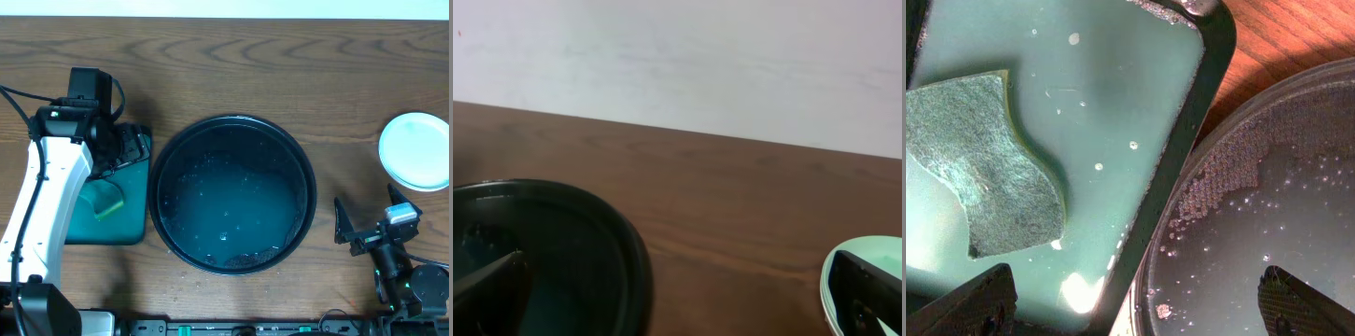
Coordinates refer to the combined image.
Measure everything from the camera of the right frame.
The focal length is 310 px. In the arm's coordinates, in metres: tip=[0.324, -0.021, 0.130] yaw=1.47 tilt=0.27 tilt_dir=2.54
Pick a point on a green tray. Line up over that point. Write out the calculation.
Green tray: at (1107, 113)
Going straight down, the gripper lands at: (1111, 177)
Offset right in the image ≈ -0.004 m
Offset up in the image ≈ 0.046 m
Image right, in the arm's axes = (cos(yaw), sin(yaw)) = (cos(1.47), sin(1.47)) = (0.101, 0.995)
Image up, in the arm's axes = (-sin(yaw), cos(yaw)) = (-0.995, 0.101)
Move = offset right * image right + offset up * image up = -0.004 * (0.101, 0.995) + 0.046 * (-0.995, 0.101) = (-0.046, 0.001) m
Goal = tip + move = (0.324, -0.021) + (-0.046, 0.001) = (0.278, -0.020) m
Distance to move = sqrt((-0.046)^2 + 0.001^2) = 0.046 m
Lined up already (within 0.02 m)? 0.046 >= 0.02, so no
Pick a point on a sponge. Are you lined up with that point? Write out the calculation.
Sponge: at (978, 171)
Going straight down, the gripper lands at: (1111, 177)
Offset right in the image ≈ -0.085 m
Offset up in the image ≈ 0.010 m
Image right, in the arm's axes = (cos(yaw), sin(yaw)) = (cos(1.47), sin(1.47)) = (0.101, 0.995)
Image up, in the arm's axes = (-sin(yaw), cos(yaw)) = (-0.995, 0.101)
Move = offset right * image right + offset up * image up = -0.085 * (0.101, 0.995) + 0.010 * (-0.995, 0.101) = (-0.019, -0.084) m
Goal = tip + move = (0.324, -0.021) + (-0.019, -0.084) = (0.305, -0.105) m
Distance to move = sqrt((-0.019)^2 + (-0.084)^2) = 0.086 m
Lined up (within 0.02 m)? 0.086 >= 0.02, so no
